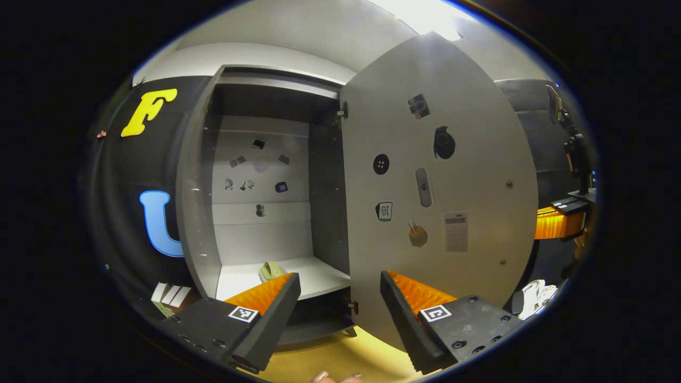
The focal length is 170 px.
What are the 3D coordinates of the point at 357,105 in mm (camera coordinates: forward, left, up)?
(366, -45, 249)

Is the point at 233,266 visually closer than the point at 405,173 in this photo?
No

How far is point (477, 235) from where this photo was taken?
162 mm

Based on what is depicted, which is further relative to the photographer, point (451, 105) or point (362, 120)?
point (362, 120)

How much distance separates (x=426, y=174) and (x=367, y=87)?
28.0cm

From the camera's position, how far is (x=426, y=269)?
22.2 centimetres

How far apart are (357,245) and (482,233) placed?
0.886 ft

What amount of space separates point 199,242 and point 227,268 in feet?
0.810

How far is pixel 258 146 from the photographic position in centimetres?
55.3

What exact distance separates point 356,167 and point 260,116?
1.530 feet

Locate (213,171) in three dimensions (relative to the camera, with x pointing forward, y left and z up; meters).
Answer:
(0.462, 0.429, 0.086)

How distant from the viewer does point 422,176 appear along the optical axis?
0.240 metres

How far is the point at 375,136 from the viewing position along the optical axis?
32.4cm

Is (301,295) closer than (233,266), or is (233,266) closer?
(301,295)

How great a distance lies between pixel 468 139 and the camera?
0.170 metres

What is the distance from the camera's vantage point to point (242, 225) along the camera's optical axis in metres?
0.502

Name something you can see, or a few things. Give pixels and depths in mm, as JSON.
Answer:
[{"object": "door", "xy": [436, 202], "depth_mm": 220}]

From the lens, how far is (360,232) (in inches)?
14.29
